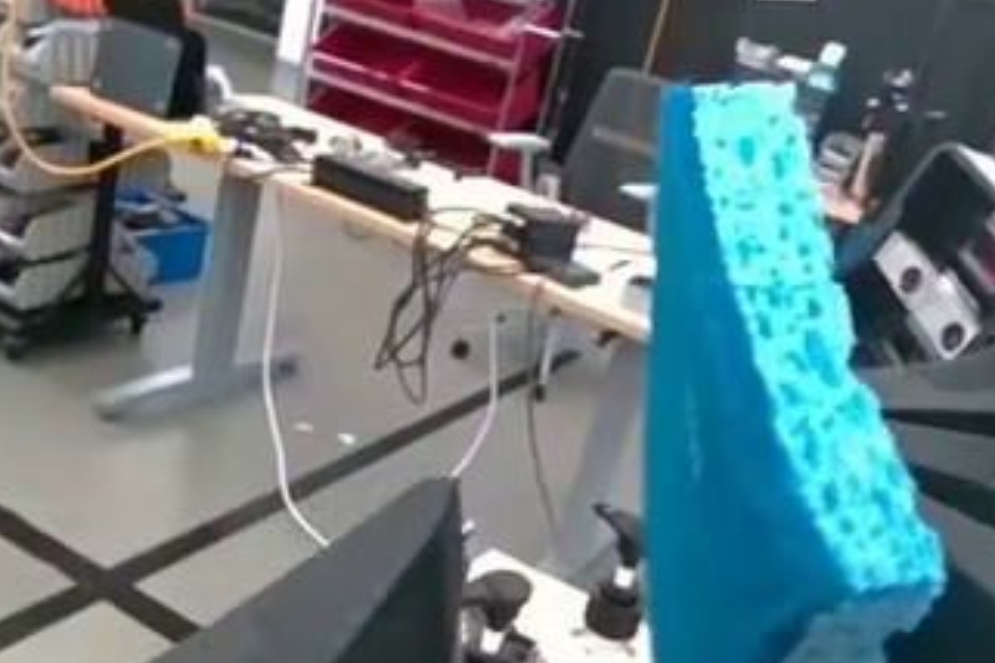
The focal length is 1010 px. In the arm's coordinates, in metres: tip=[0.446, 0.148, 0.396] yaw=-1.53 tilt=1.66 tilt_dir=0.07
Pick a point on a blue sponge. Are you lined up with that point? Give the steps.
Blue sponge: pixel (798, 568)
Where the gripper would land if lowered straight down: (661, 531)
Gap right in the image ~ 0.005 m
Gap up in the image ~ -0.032 m
Image right, in the arm's axes = (cos(yaw), sin(yaw)) = (cos(-1.53), sin(-1.53)) = (0.041, -0.999)
Image up, in the arm's axes = (-sin(yaw), cos(yaw)) = (0.999, 0.041)
Move = gap right * image right + gap up * image up = 0.005 * (0.041, -0.999) + (-0.032) * (0.999, 0.041) = (-0.032, -0.006) m
Goal = tip + move = (0.446, 0.148) + (-0.032, -0.006) = (0.414, 0.142) m
Distance to move = sqrt((-0.032)**2 + (-0.006)**2) = 0.033 m
Lined up (within 0.02 m)? 0.033 >= 0.02, so no
